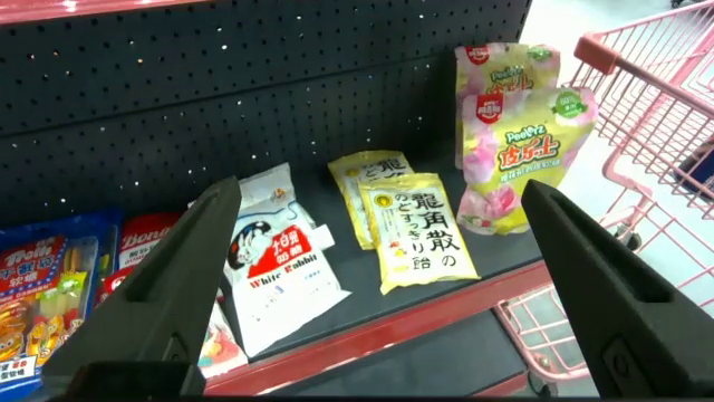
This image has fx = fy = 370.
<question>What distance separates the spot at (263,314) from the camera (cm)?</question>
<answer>42.8 centimeters</answer>
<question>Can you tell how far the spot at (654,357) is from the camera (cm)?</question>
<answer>7.2 centimeters</answer>
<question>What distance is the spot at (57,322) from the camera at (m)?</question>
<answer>0.406 meters</answer>
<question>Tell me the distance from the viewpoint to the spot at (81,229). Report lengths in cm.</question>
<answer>49.6 centimeters</answer>
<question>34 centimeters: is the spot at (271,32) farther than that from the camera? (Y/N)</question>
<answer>Y</answer>
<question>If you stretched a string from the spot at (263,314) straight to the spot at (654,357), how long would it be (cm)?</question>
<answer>40.5 centimeters</answer>
